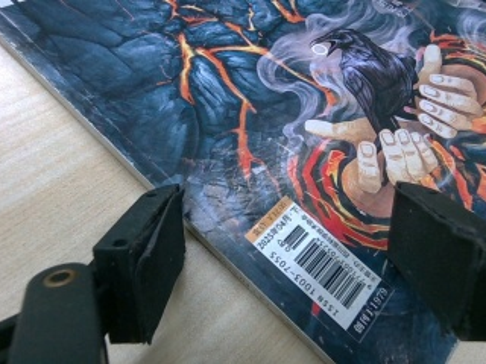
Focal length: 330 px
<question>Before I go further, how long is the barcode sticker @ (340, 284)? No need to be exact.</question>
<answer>About 4 centimetres.</answer>
